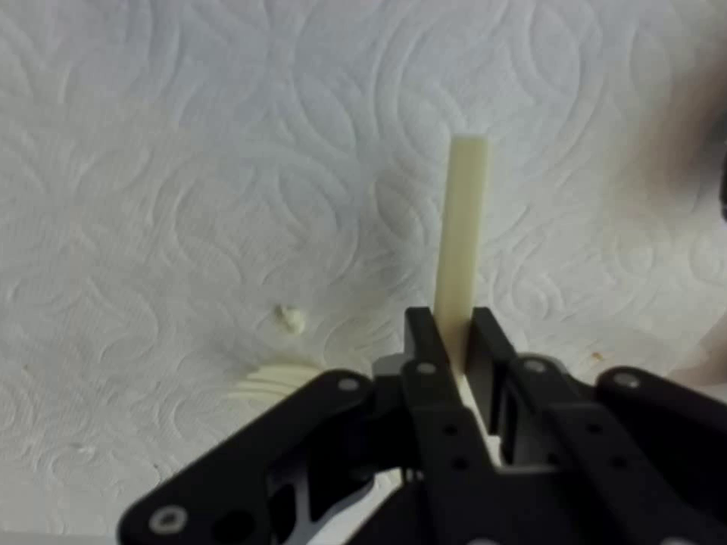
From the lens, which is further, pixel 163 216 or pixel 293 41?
pixel 163 216

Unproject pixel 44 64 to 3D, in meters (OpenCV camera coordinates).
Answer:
(-0.074, -0.048, 0.128)

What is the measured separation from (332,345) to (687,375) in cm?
15.4

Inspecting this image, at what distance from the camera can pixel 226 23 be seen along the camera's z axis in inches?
4.98

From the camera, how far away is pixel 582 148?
159 millimetres

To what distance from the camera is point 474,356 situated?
156 mm

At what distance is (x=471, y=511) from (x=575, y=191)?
0.393 ft

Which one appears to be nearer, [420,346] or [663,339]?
[420,346]

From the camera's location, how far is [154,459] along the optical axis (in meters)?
0.24

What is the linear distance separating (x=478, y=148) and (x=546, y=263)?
58 mm

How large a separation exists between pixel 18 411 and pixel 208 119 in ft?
0.49

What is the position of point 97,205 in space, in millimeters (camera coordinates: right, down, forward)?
(-75, -19, 154)

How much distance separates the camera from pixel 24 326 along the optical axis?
18.3 cm

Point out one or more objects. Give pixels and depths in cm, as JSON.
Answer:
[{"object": "pale yellow spoon", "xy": [463, 227], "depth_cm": 15.2}]

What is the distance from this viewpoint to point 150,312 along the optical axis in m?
0.18

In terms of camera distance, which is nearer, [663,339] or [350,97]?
[350,97]

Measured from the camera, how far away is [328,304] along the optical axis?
0.19 meters

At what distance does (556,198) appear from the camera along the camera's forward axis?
6.67 inches
